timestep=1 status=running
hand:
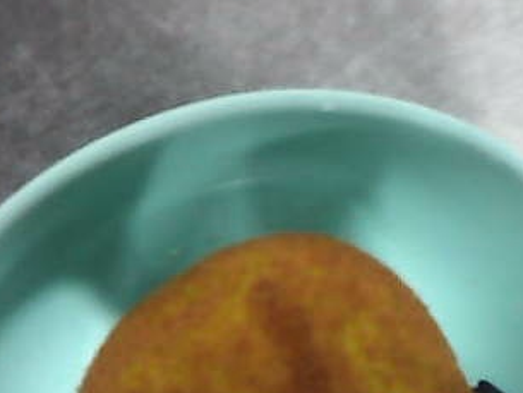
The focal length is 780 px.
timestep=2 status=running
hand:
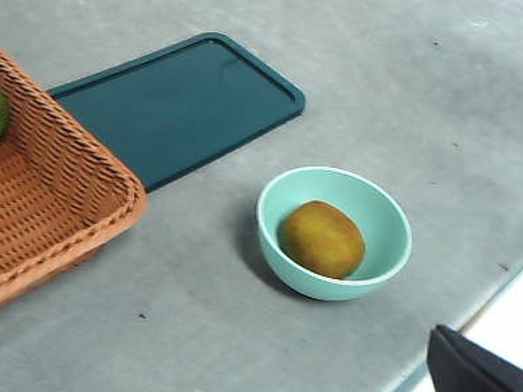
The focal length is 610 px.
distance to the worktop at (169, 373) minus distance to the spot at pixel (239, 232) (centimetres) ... -10.5
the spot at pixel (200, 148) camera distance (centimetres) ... 58.3
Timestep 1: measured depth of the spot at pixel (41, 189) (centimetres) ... 10.8
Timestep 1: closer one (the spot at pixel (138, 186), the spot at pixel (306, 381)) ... spot at pixel (306, 381)
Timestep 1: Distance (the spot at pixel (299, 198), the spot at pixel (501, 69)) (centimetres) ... 5.8
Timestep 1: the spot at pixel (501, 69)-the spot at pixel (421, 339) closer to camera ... spot at pixel (421, 339)
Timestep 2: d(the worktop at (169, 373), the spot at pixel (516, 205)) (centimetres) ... 38.4
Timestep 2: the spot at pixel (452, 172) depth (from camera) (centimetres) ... 63.5
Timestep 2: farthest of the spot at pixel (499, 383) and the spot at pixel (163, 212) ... spot at pixel (163, 212)
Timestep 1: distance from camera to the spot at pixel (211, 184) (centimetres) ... 14.3
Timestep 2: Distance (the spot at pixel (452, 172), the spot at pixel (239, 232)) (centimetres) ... 24.4
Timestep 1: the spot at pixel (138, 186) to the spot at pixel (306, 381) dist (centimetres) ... 5.8
